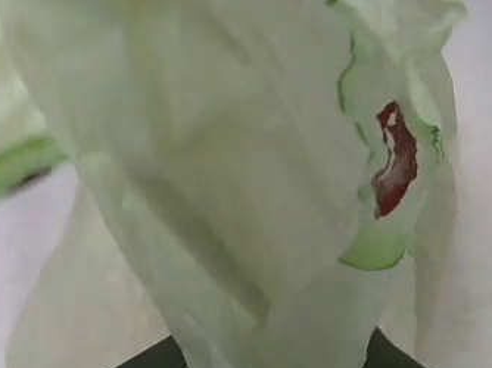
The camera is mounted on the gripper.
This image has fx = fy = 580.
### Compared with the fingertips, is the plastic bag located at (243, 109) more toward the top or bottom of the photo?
top

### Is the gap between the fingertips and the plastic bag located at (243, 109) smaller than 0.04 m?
nope

